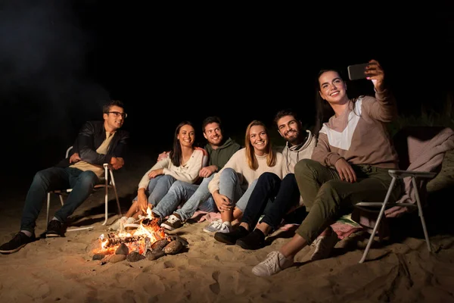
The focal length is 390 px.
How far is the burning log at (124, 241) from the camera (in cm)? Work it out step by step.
Endpoints: (106, 243), (142, 237)
Physical span ~ 31.8 cm
Span in pixels = sqrt((142 - 106)**2 + (243 - 237)**2) = 36 px
Distance = focal length * physical span / span in pixels = 390 * 31.8 / 36 = 344.5 cm
